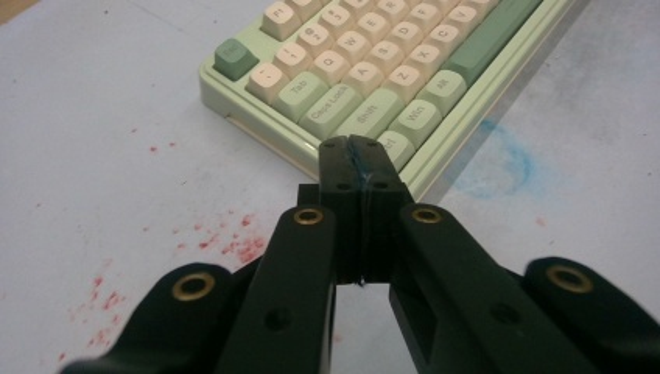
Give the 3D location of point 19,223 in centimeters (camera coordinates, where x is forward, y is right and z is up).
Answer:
(19.2, -17.8, -2.1)

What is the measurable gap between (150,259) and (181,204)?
32 millimetres

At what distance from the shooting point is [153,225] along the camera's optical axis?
181 millimetres

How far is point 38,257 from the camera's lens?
0.180m

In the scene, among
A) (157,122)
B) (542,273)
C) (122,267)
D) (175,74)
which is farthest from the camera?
(175,74)

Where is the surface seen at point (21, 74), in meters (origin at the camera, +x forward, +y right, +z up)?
(0.256, -0.236, 0.087)

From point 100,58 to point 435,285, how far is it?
297 millimetres

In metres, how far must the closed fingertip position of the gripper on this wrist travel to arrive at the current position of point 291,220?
0.035

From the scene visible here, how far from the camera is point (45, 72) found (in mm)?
254

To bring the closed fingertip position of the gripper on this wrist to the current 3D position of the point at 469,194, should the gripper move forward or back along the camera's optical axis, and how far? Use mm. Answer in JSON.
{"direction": "forward", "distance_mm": 62}

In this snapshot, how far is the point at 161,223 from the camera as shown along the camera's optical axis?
0.181m

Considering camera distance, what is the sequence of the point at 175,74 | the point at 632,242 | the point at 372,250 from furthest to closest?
the point at 175,74, the point at 632,242, the point at 372,250

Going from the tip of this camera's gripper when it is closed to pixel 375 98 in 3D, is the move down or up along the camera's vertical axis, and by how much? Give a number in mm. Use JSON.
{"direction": "up", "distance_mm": 39}

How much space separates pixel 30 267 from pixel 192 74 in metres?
0.148

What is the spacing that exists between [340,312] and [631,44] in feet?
0.757

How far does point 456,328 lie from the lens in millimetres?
54

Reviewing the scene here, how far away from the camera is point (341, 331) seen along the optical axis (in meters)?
0.146

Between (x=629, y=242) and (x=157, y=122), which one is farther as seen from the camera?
(x=157, y=122)

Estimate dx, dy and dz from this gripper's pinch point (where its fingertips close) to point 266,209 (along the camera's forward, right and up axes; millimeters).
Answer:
(70, -38, -16)

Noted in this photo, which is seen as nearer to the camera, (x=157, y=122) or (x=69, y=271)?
(x=69, y=271)

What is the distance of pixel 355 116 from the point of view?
0.163 metres

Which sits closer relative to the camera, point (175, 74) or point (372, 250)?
point (372, 250)

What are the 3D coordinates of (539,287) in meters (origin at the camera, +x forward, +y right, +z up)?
(0.061, 0.038, -0.018)

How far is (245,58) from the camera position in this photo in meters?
0.183

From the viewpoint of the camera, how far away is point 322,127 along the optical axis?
16.2cm

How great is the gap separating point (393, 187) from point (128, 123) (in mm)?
204

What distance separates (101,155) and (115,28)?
12.9 cm
